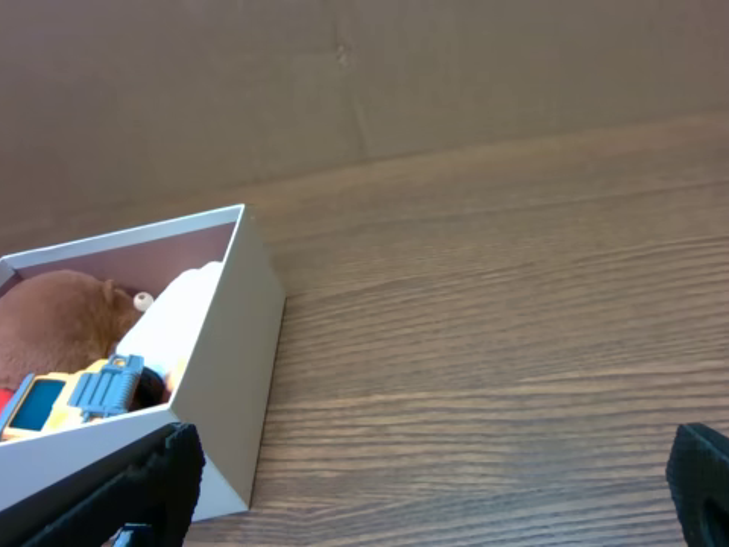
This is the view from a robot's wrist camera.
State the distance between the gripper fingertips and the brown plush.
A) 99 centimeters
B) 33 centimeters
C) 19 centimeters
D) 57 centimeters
B
